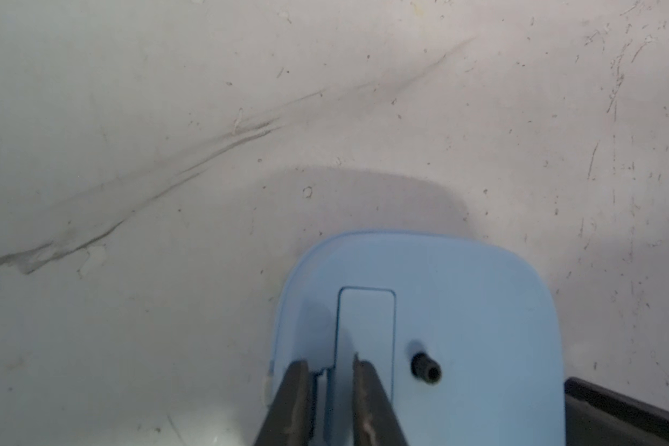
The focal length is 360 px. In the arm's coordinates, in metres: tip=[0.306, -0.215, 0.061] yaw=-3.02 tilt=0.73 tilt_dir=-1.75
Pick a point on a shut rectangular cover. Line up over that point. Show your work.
Shut rectangular cover: at (366, 323)
Where the gripper would land: (333, 381)
Error right in the image ≈ 0.010 m
Error up in the image ≈ 0.013 m
Image right, in the arm's axes = (cos(yaw), sin(yaw)) = (cos(-3.02), sin(-3.02)) = (-0.993, -0.121)
Image up, in the arm's axes = (-sin(yaw), cos(yaw)) = (0.121, -0.993)
Move = error right · image right + error up · image up = 0.010 · (-0.993, -0.121) + 0.013 · (0.121, -0.993) = (-0.008, -0.014) m
Target = tip + move = (0.306, -0.215) + (-0.008, -0.014) = (0.298, -0.229) m
Distance to move = √((-0.008)² + (-0.014)²) = 0.016 m
Lined up already (within 0.02 m)? 0.016 < 0.02, so yes
